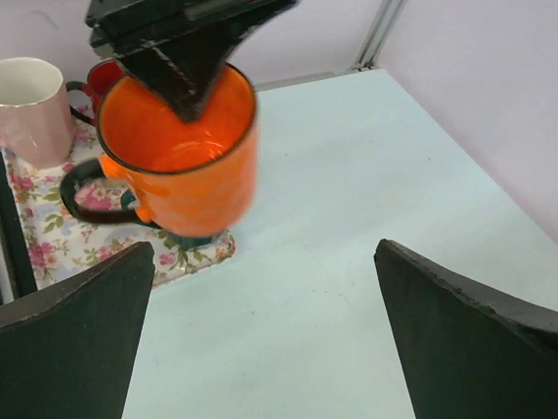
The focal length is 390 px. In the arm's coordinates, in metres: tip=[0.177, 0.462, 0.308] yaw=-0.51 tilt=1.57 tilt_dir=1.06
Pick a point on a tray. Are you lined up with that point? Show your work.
Tray: pixel (64, 246)
Going straight down, the gripper lands at: (205, 408)
Error right in the image ≈ -0.175 m
Error up in the image ≈ 0.153 m
Image right, in the arm's axes = (cos(yaw), sin(yaw)) = (cos(-0.51), sin(-0.51)) = (0.873, -0.488)
Image up, in the arm's axes = (-sin(yaw), cos(yaw)) = (0.488, 0.873)
Move = error right × image right + error up × image up = -0.175 × (0.873, -0.488) + 0.153 × (0.488, 0.873) = (-0.078, 0.219) m
Target = tip + move = (0.177, 0.462) + (-0.078, 0.219) = (0.099, 0.681) m
Distance to move = √((-0.078)² + 0.219²) = 0.232 m
Lined up (within 0.02 m)? 0.232 ≥ 0.02, so no
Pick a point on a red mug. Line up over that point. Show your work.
Red mug: pixel (106, 72)
Going straight down, the gripper lands at: (205, 408)
Error right in the image ≈ -0.173 m
Error up in the image ≈ 0.366 m
Image right, in the arm's axes = (cos(yaw), sin(yaw)) = (cos(-0.51), sin(-0.51)) = (0.873, -0.488)
Image up, in the arm's axes = (-sin(yaw), cos(yaw)) = (0.488, 0.873)
Move = error right × image right + error up × image up = -0.173 × (0.873, -0.488) + 0.366 × (0.488, 0.873) = (0.028, 0.404) m
Target = tip + move = (0.177, 0.462) + (0.028, 0.404) = (0.205, 0.866) m
Distance to move = √(0.028² + 0.404²) = 0.405 m
Lined up to begin with (within 0.02 m)? 0.405 ≥ 0.02, so no
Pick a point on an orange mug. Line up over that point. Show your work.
Orange mug: pixel (189, 174)
Going straight down, the gripper lands at: (205, 408)
Error right in the image ≈ -0.034 m
Error up in the image ≈ 0.051 m
Image right, in the arm's axes = (cos(yaw), sin(yaw)) = (cos(-0.51), sin(-0.51)) = (0.873, -0.488)
Image up, in the arm's axes = (-sin(yaw), cos(yaw)) = (0.488, 0.873)
Move = error right × image right + error up × image up = -0.034 × (0.873, -0.488) + 0.051 × (0.488, 0.873) = (-0.005, 0.061) m
Target = tip + move = (0.177, 0.462) + (-0.005, 0.061) = (0.172, 0.523) m
Distance to move = √((-0.005)² + 0.061²) = 0.061 m
Lined up to begin with (within 0.02 m)? 0.061 ≥ 0.02, so no
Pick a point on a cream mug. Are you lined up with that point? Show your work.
Cream mug: pixel (21, 92)
Going straight down, the gripper lands at: (205, 408)
Error right in the image ≈ -0.251 m
Error up in the image ≈ 0.299 m
Image right, in the arm's axes = (cos(yaw), sin(yaw)) = (cos(-0.51), sin(-0.51)) = (0.873, -0.488)
Image up, in the arm's axes = (-sin(yaw), cos(yaw)) = (0.488, 0.873)
Move = error right × image right + error up × image up = -0.251 × (0.873, -0.488) + 0.299 × (0.488, 0.873) = (-0.073, 0.384) m
Target = tip + move = (0.177, 0.462) + (-0.073, 0.384) = (0.104, 0.846) m
Distance to move = √((-0.073)² + 0.384²) = 0.391 m
Lined up (within 0.02 m)? 0.391 ≥ 0.02, so no
